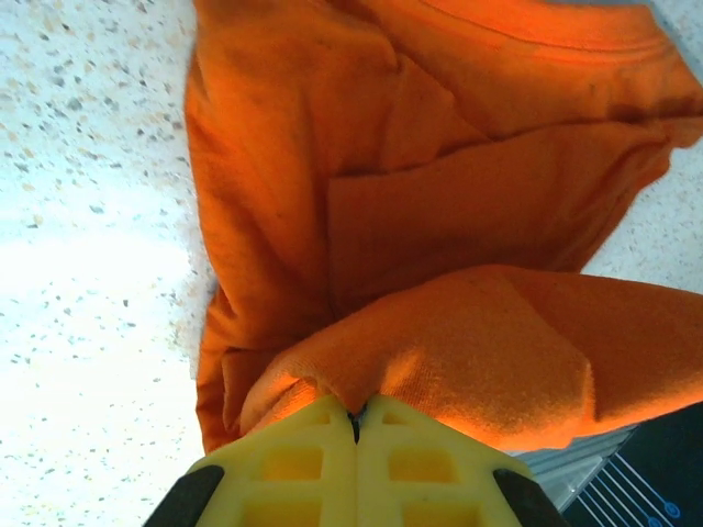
* **camera-to-spot at pixel x=522, y=180 distance:** 0.204 m.
* **the spot at pixel x=406, y=363/the spot at pixel x=92, y=505 farther from lens:** The spot at pixel x=92, y=505.
* **which farther the spot at pixel x=227, y=165 vs the spot at pixel x=475, y=273:** The spot at pixel x=475, y=273.
* **the spot at pixel x=412, y=226/the spot at pixel x=649, y=406 farther from lens:** The spot at pixel x=412, y=226.
* **spatial distance the spot at pixel x=227, y=165 to the spot at pixel x=412, y=226:** 0.084 m.
